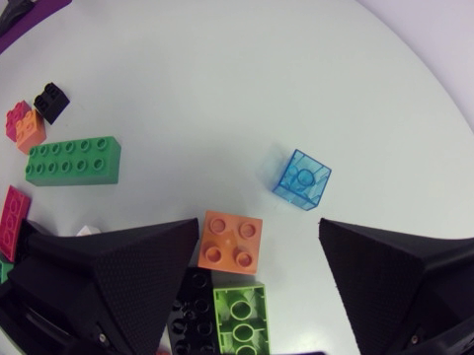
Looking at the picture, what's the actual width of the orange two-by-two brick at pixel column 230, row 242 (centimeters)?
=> 3.1 centimeters
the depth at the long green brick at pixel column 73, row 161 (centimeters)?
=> 12.4 centimeters
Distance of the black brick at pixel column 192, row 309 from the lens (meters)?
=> 0.109 meters
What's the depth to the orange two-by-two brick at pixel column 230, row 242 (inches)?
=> 4.4 inches
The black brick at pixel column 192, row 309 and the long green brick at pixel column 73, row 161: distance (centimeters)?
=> 13.3 centimeters
